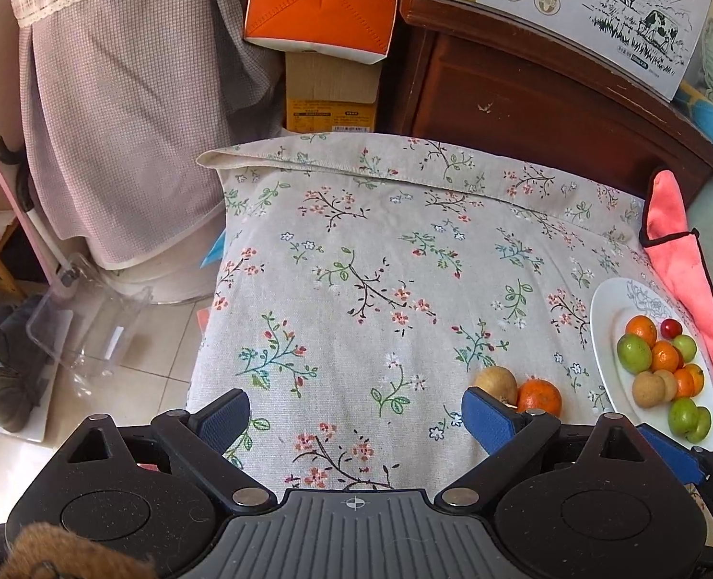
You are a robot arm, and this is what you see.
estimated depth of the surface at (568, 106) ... 0.297 m
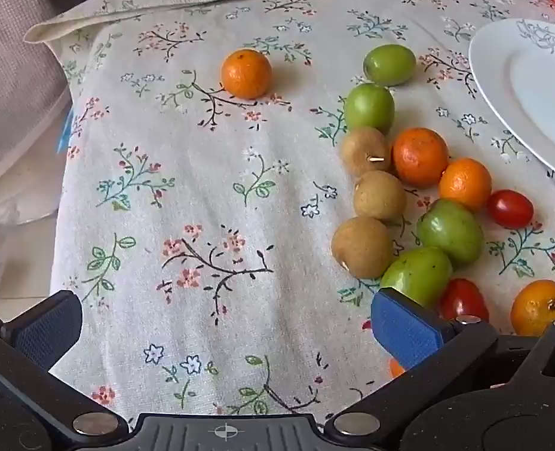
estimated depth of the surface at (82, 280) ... 0.220 m
